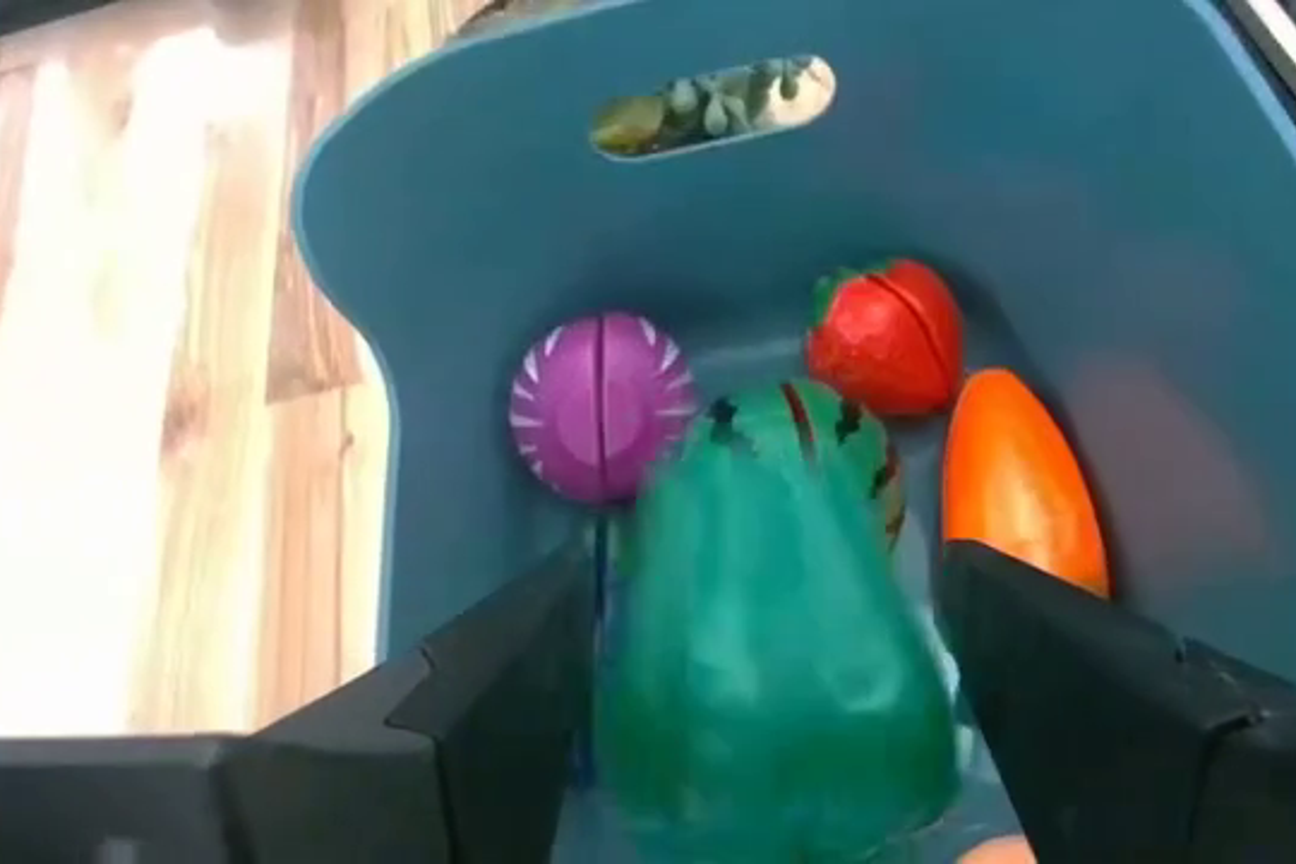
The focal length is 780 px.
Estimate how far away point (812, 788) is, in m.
0.07
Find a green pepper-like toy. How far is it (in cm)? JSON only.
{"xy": [776, 728], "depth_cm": 6.6}
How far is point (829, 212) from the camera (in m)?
0.21
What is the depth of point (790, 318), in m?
0.24
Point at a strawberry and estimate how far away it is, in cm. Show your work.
Location: (882, 339)
Edge pixels: (807, 338), (961, 338)
Apparent span = 961 - 807 = 154 px
Actual span ≈ 4.2 cm
Distance = focal length · actual span / apparent span = 780 · 4.2 / 154 = 21.3 cm
